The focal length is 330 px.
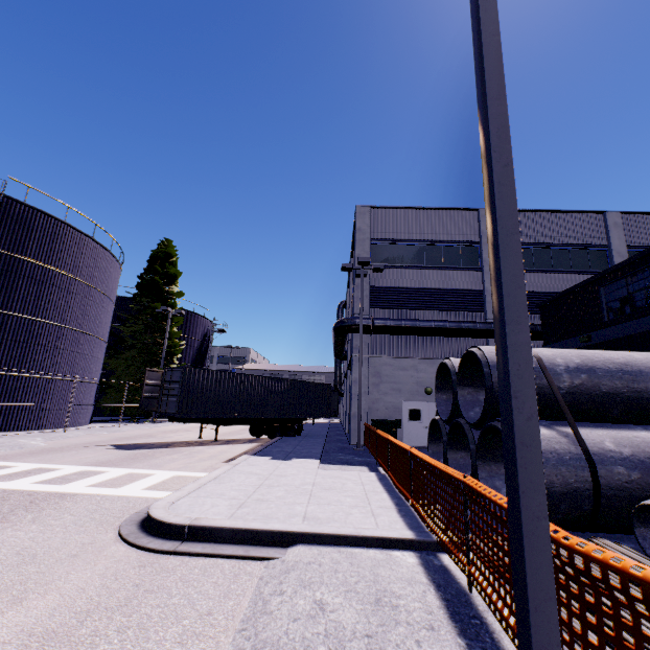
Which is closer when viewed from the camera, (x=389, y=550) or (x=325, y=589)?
(x=325, y=589)

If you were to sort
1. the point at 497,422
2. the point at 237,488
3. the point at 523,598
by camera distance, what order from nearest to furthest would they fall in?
the point at 523,598
the point at 497,422
the point at 237,488

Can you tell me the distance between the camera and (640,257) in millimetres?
11759

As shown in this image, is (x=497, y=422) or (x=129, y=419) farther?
(x=129, y=419)

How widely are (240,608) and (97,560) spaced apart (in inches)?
92.8

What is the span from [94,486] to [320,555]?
665cm

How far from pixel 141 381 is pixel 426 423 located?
2503 centimetres

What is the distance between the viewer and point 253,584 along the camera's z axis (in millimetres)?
4114

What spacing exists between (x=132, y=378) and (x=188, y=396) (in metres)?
17.4

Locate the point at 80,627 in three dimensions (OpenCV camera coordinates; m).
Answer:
(-2.35, 2.92, 3.21)

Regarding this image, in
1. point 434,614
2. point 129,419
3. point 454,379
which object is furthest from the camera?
point 129,419

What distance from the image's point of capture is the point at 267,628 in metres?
3.19

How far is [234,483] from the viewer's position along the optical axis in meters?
8.09

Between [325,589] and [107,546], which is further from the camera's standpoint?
[107,546]

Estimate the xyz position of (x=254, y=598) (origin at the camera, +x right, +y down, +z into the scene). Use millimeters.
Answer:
(-804, 3124, 3804)

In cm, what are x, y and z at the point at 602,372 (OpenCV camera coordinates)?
(619, 107, 747)

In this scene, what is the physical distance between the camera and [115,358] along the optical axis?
31.1 metres

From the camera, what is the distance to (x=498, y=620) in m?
3.17

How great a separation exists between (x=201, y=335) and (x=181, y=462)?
3100 cm

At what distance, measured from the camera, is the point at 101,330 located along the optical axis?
79.2 ft

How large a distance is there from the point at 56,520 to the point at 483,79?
8822 mm

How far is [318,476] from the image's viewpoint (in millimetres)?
9397

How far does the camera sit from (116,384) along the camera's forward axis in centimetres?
3005
